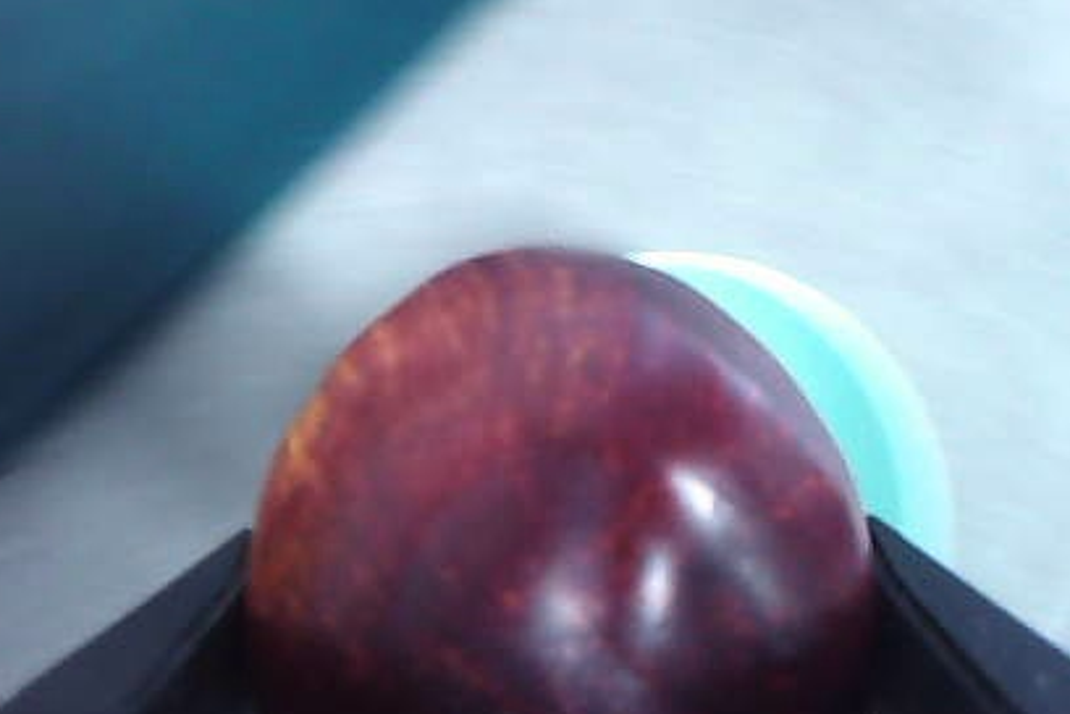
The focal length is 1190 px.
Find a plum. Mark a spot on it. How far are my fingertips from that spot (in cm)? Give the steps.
Where the fingertips would meet: at (574, 558), depth ≈ 12.3 cm
Plum: at (565, 560), depth ≈ 9.6 cm
Forward = object depth - fingertip depth = 9.6 - 12.3 = -2.7 cm
Right of the fingertips ≈ -0.1 cm
Down from the fingertips ≈ -0.6 cm
Distance = √(forward² + right² + down²) = √((-2.7)² + (-0.1)² + (-0.6)²) = 2.8 cm
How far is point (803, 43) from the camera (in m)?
0.40
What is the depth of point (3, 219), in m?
0.30
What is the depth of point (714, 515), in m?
0.10
